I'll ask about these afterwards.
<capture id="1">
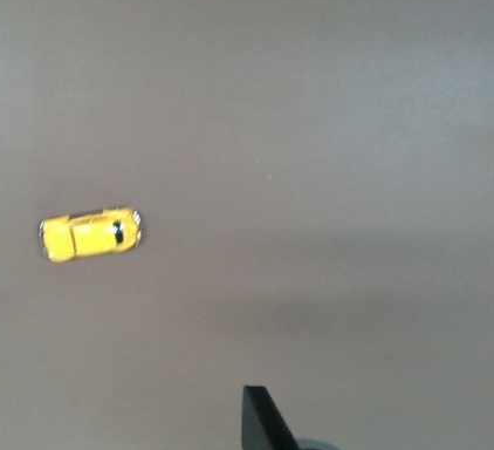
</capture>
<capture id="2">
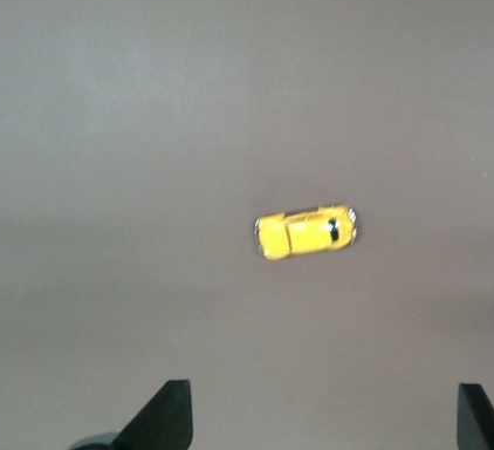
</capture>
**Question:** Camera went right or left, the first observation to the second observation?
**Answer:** Left.

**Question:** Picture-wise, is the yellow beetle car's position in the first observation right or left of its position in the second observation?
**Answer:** Left.

